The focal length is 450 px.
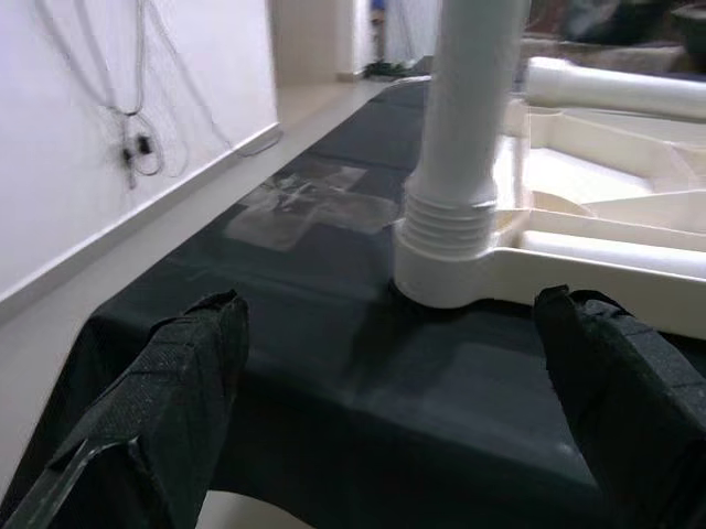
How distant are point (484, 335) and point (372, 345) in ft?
0.17

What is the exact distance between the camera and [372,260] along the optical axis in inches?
9.86

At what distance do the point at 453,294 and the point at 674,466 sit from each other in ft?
0.50

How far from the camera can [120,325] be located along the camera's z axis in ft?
0.69

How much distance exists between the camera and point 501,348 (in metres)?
0.20

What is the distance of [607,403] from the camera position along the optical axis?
0.07 meters

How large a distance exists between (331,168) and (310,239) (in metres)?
0.11

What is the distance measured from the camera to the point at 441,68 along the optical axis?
174 mm

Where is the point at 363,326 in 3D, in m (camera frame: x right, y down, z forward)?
(0.005, 0.032, 0.207)

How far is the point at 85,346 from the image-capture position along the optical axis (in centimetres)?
21.6

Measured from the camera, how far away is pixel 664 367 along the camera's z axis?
67mm

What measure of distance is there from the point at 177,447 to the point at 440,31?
0.554ft

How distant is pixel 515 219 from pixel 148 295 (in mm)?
192

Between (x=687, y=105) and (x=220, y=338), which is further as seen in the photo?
(x=687, y=105)

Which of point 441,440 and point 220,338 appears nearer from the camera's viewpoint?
point 220,338

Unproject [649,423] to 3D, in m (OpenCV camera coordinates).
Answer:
(0.044, 0.025, 0.066)

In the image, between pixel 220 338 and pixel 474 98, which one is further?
pixel 474 98

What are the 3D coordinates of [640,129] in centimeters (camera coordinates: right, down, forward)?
(24.2, -10.8, 37.3)

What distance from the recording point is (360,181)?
337 millimetres

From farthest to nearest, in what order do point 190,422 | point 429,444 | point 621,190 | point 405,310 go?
1. point 621,190
2. point 405,310
3. point 429,444
4. point 190,422

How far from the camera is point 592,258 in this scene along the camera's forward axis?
212 millimetres

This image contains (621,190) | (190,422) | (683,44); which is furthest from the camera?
(683,44)

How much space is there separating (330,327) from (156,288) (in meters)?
0.10
